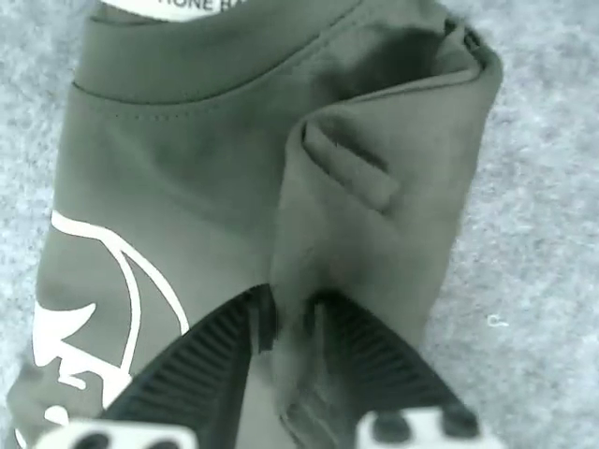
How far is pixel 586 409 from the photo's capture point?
6.44 inches

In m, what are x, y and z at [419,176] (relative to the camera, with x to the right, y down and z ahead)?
(0.036, -0.014, 0.123)

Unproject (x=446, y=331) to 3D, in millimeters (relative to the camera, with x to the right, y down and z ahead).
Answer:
(56, 40, 160)

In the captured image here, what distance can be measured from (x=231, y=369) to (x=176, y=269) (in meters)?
0.060

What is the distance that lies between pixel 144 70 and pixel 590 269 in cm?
16.2

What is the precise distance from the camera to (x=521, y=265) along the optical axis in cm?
14.9

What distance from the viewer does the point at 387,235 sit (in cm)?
12.9

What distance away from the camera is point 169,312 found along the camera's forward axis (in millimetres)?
156

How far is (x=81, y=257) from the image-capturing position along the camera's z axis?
15.4 centimetres

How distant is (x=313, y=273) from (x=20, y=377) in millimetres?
140

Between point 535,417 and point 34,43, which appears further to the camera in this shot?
point 535,417

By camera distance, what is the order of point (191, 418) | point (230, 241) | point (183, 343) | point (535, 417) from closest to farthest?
1. point (191, 418)
2. point (183, 343)
3. point (230, 241)
4. point (535, 417)

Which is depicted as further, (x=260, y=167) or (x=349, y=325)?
(x=260, y=167)

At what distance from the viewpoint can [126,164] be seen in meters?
0.138

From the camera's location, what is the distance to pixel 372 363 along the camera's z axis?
97 mm

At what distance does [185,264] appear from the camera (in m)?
0.147

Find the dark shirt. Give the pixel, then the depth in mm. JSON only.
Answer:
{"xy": [187, 168], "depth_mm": 138}
